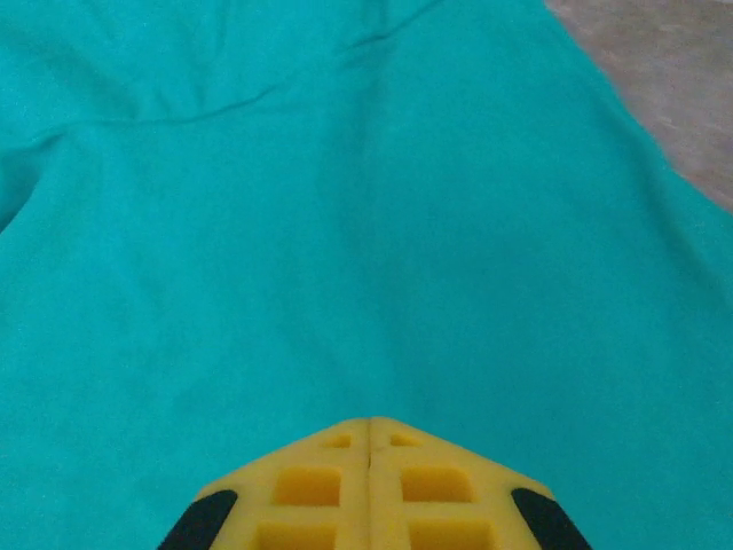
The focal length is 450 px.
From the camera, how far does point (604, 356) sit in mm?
125

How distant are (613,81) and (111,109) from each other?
0.507 ft

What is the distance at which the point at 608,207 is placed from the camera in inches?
4.86

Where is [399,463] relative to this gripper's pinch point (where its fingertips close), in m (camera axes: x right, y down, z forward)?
(0.004, -0.005, -0.023)

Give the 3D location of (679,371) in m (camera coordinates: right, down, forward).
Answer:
(0.085, 0.028, 0.122)

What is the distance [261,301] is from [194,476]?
0.207 feet

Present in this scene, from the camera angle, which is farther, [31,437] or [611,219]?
[31,437]

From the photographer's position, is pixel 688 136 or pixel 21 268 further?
pixel 21 268

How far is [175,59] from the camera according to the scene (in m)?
0.14

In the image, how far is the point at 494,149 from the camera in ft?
0.42

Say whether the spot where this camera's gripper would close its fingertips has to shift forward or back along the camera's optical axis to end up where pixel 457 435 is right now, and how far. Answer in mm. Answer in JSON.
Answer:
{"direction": "forward", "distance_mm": 40}

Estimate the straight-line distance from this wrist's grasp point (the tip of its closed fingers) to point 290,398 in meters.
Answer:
0.05

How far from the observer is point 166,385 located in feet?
0.48

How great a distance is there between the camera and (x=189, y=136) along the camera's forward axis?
0.466ft

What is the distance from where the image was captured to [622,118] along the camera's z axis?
0.401 ft

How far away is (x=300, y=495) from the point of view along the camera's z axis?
0.235ft

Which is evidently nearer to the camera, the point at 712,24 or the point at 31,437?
the point at 712,24

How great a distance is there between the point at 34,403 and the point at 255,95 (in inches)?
5.14

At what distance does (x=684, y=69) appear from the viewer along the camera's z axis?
4.77 inches

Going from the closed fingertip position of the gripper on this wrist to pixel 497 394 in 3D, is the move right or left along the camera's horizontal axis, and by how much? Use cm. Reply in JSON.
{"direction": "right", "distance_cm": 3.7}

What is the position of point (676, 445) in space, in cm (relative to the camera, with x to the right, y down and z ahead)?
(8.5, 4.8, 12.3)

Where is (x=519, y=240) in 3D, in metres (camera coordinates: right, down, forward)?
(0.042, -0.009, 0.128)

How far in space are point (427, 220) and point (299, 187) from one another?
4.1 cm

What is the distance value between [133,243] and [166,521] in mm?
94

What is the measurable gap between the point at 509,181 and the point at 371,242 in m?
0.04
